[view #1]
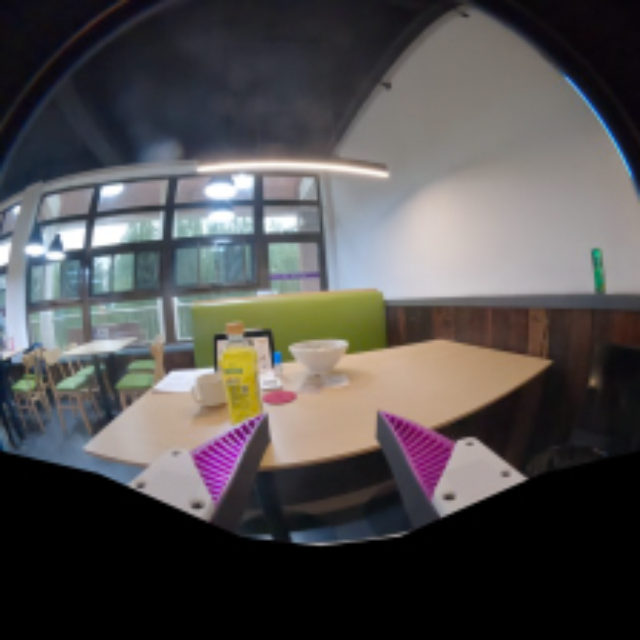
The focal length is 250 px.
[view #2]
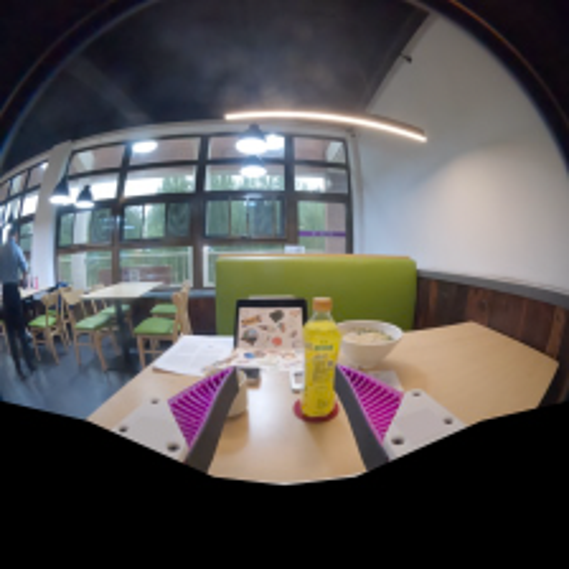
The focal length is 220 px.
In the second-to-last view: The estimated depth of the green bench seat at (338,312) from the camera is 1.67 m.
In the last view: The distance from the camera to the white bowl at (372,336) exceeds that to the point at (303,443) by 0.31 m.
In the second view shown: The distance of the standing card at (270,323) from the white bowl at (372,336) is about 0.33 m.
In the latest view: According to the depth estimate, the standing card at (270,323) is 0.72 m from the camera.
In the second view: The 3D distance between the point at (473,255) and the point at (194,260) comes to 3.18 m.
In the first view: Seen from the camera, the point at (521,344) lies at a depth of 0.73 m.
